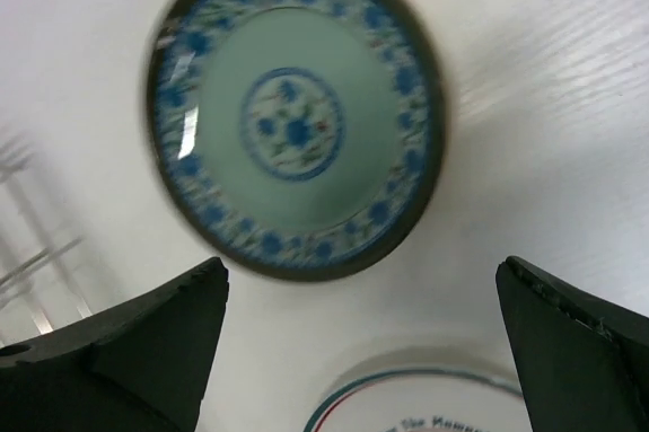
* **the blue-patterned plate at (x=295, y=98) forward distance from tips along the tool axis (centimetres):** 9
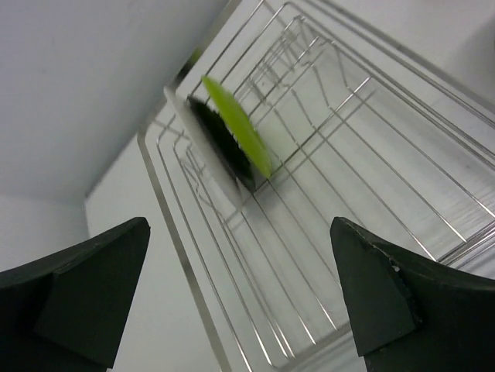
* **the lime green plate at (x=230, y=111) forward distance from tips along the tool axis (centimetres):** 18
